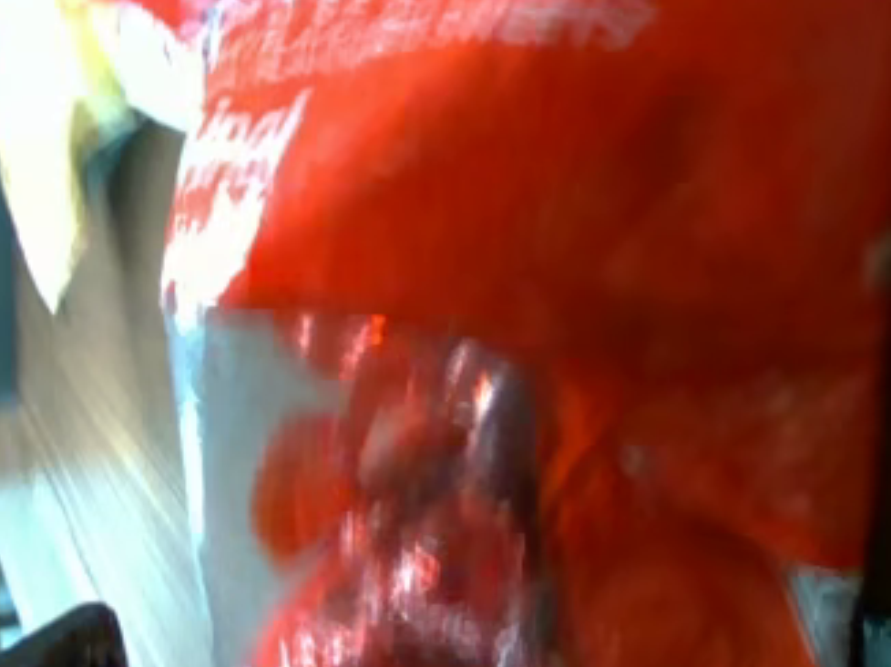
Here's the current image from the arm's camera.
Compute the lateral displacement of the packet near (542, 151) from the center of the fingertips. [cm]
right 0.5

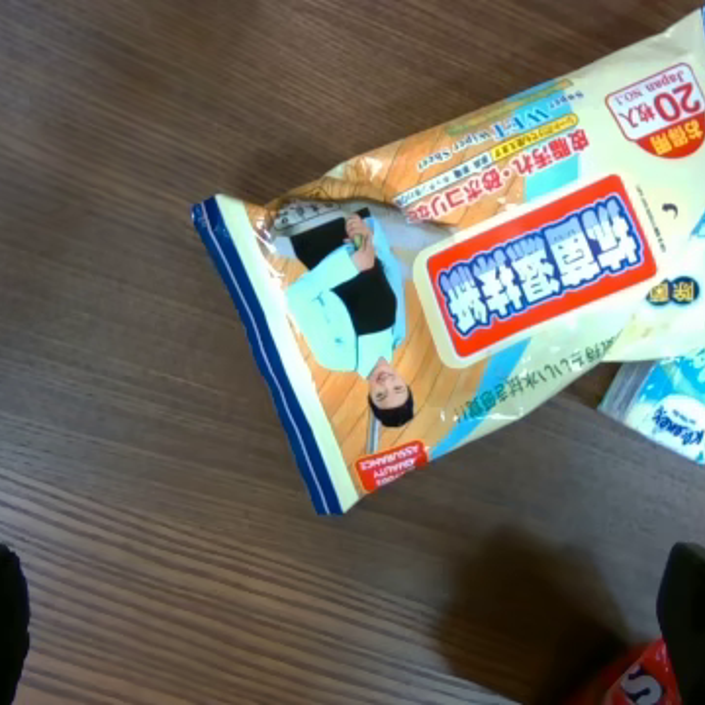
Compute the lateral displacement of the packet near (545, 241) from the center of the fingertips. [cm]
right 7.8

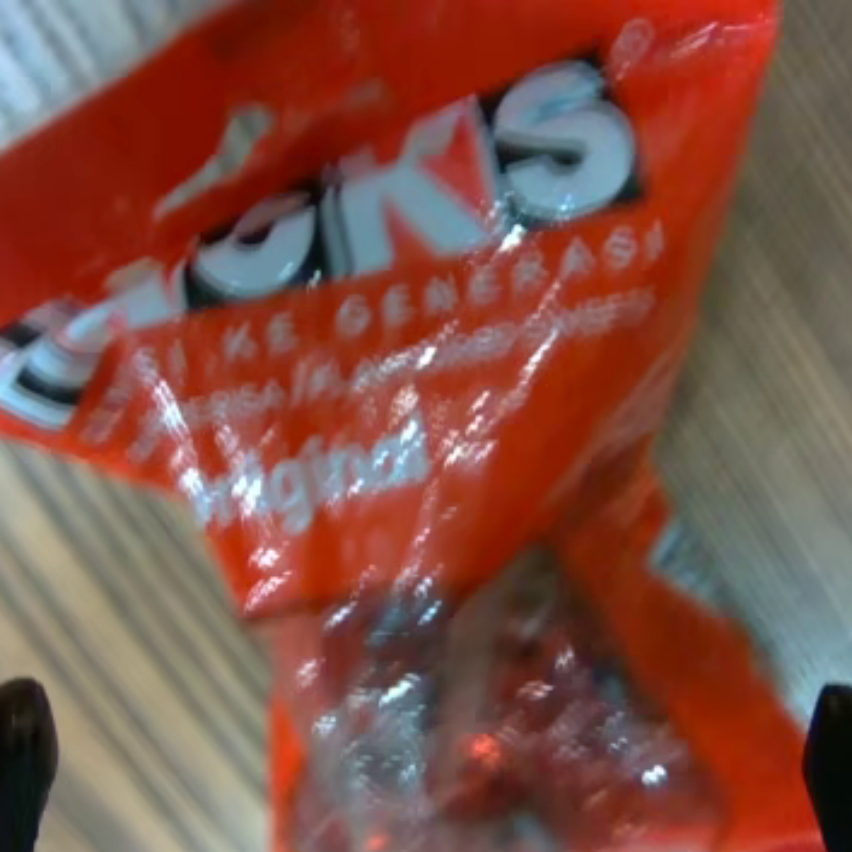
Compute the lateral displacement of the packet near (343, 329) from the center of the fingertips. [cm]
left 0.9

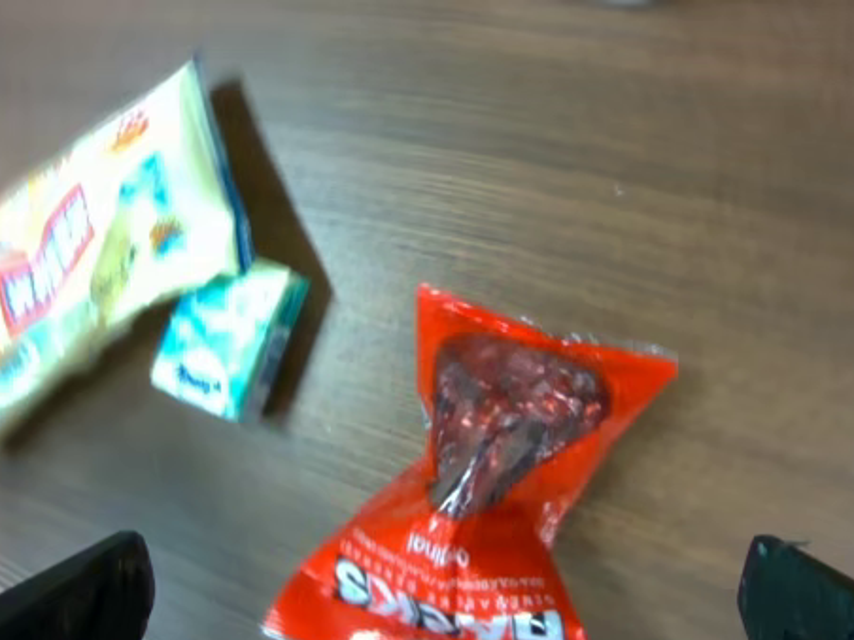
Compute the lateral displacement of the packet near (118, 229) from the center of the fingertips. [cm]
left 15.5

